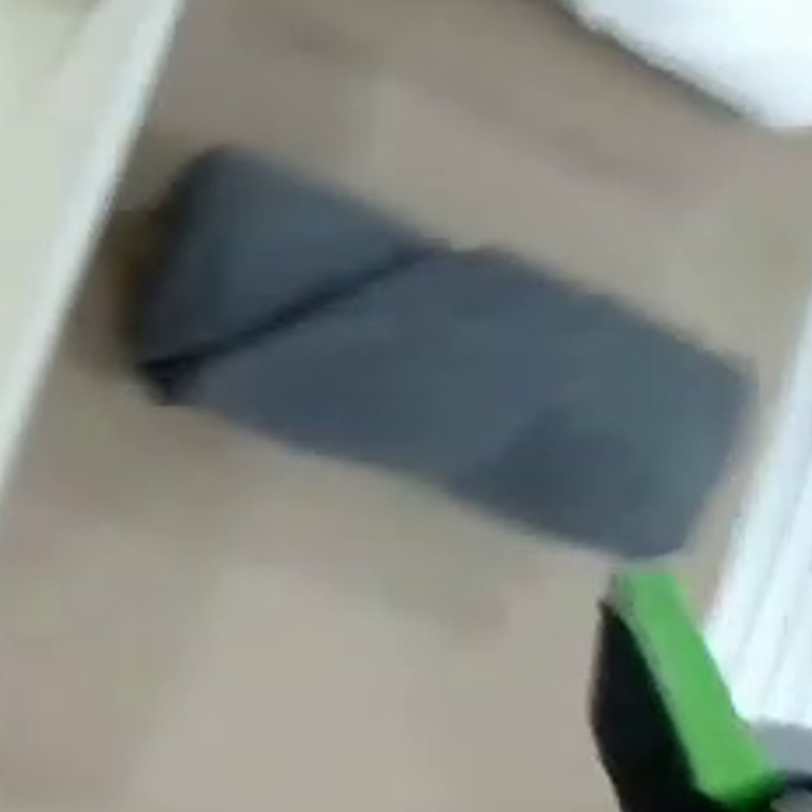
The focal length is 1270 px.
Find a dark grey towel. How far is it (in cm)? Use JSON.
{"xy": [302, 316], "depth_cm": 37.6}
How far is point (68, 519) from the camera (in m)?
0.426
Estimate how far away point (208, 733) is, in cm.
43.3
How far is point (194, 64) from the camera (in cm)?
44.4
